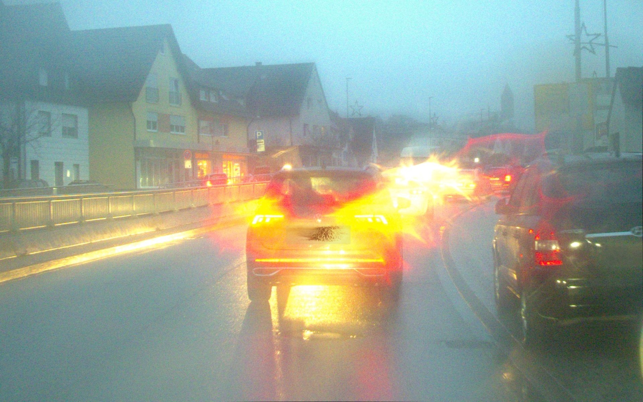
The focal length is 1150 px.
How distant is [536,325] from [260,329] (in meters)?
3.37

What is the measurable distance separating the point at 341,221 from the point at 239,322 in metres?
1.56

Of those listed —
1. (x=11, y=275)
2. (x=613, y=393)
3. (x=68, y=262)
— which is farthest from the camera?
(x=68, y=262)

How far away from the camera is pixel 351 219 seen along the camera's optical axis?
12638 mm

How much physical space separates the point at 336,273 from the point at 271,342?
188 centimetres

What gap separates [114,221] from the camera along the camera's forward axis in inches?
1017

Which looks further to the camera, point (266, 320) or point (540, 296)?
point (266, 320)

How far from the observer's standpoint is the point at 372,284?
12.6 m

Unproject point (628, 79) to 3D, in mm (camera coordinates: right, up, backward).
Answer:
(9426, 3536, -34949)

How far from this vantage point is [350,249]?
12.6 metres

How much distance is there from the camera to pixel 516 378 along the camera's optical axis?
888 cm

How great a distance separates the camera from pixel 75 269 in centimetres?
1853

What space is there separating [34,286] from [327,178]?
5173mm

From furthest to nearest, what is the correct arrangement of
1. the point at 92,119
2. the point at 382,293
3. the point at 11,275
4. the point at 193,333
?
1. the point at 92,119
2. the point at 11,275
3. the point at 382,293
4. the point at 193,333

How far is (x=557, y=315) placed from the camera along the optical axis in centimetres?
912

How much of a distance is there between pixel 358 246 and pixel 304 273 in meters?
0.66

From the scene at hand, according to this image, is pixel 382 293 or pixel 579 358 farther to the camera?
pixel 382 293

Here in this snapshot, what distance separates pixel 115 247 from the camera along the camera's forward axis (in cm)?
2358

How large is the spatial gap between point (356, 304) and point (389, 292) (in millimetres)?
380

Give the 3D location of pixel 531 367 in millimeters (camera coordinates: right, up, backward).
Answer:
(1721, -1381, -9319)

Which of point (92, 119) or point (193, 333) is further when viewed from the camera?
point (92, 119)

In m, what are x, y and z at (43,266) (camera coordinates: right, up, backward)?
(-4.40, -1.10, -18.28)

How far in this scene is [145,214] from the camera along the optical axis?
2834 cm
